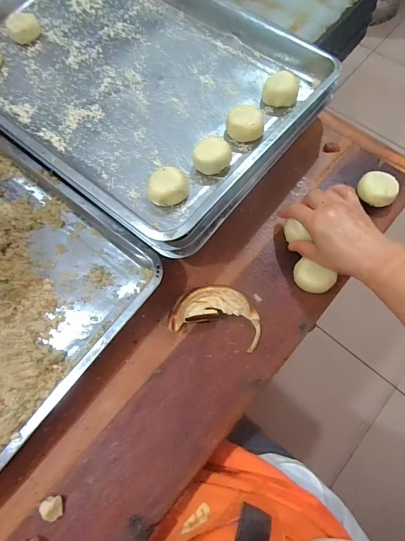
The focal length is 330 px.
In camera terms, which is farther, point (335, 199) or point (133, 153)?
point (133, 153)

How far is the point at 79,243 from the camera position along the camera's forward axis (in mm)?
503

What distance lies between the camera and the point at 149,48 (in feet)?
1.828

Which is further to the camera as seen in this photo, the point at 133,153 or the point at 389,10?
the point at 389,10

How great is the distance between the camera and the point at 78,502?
392 mm

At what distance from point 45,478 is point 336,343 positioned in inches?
32.02

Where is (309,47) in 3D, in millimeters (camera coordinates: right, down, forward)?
(158, -329, 476)

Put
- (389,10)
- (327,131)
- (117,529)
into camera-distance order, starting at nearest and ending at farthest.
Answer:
(117,529)
(327,131)
(389,10)

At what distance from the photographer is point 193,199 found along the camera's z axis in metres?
0.442

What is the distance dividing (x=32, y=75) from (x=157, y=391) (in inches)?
22.08

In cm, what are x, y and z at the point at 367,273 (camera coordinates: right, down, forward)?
(18.6, 0.4, 36.9)

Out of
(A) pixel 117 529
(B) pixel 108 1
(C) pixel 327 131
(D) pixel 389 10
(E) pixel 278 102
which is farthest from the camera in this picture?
(D) pixel 389 10

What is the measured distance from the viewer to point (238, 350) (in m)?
0.434

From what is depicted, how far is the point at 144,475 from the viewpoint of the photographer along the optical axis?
393mm

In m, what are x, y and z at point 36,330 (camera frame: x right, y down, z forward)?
(-0.227, 0.082, 0.459)

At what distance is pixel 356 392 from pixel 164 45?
991 millimetres

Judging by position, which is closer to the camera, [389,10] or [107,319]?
[107,319]

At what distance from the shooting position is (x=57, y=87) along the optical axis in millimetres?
548

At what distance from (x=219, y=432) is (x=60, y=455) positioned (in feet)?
0.642

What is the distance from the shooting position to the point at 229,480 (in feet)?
1.364

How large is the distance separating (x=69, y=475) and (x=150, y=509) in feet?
0.345

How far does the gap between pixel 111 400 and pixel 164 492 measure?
0.122 m

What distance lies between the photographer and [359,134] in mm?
529
